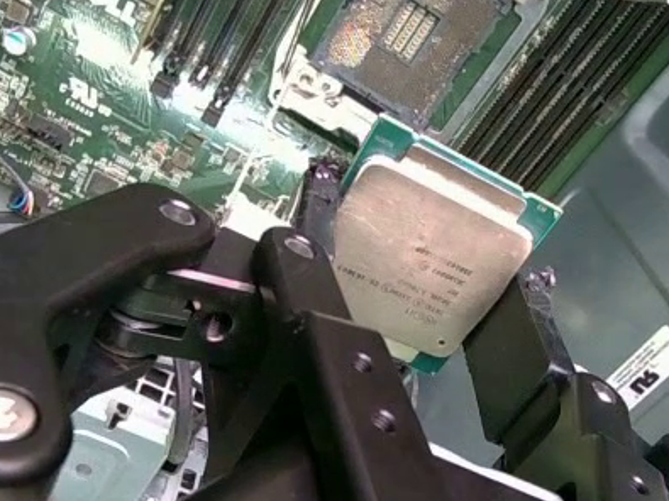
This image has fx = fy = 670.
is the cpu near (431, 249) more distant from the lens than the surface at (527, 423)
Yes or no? yes
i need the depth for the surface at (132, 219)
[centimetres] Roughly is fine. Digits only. 10
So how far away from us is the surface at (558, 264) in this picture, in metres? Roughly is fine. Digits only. 0.26
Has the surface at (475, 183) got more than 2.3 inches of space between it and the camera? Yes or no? yes
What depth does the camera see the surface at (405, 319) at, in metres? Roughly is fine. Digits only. 0.16
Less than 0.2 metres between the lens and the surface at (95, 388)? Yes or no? yes
